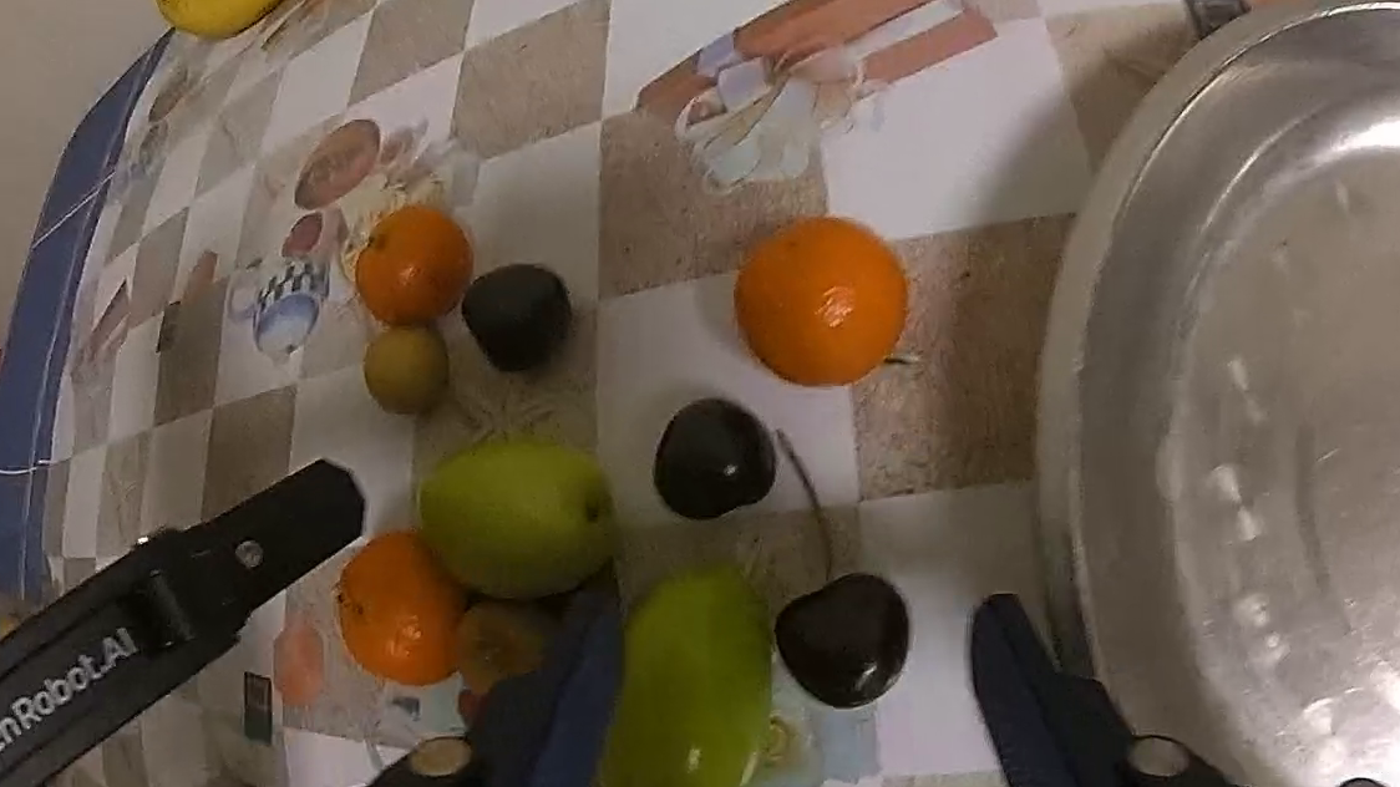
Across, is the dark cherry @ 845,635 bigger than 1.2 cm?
Yes.
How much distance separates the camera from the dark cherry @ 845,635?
14.2 cm.
